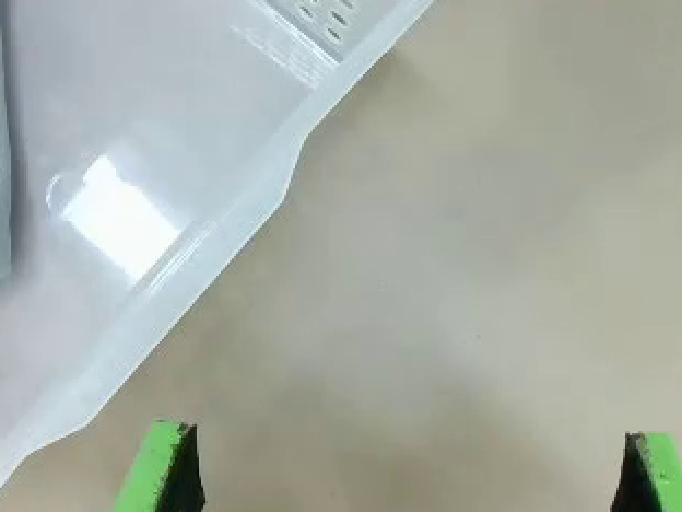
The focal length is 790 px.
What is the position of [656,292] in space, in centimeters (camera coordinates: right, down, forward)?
(11.3, 1.4, 26.9)

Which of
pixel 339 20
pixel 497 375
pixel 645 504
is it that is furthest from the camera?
pixel 497 375

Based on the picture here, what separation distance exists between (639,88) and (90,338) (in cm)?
21.4

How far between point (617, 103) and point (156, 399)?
0.629ft

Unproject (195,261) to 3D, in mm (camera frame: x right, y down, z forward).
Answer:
(-34, 1, 185)

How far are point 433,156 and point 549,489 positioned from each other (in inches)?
4.76

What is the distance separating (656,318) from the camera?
0.268m

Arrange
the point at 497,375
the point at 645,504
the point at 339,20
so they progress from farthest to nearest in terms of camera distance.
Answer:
the point at 497,375 > the point at 339,20 > the point at 645,504

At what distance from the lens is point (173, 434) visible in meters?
0.147

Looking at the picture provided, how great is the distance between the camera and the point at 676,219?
0.894 feet

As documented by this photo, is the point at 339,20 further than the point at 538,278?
No

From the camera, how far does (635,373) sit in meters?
0.265

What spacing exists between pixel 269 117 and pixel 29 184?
8.4 cm

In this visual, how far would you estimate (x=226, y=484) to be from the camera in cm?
24.8

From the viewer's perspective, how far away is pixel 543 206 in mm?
268

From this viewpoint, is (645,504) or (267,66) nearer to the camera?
(645,504)

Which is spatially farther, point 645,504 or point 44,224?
point 44,224

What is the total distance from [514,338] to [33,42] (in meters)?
0.194

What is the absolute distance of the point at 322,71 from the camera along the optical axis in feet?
0.866

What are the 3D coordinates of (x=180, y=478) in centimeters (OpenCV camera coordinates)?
(-3.0, 4.2, 14.3)

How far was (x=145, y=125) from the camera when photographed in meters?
0.256

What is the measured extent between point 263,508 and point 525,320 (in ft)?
0.351

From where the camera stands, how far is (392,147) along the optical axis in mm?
265
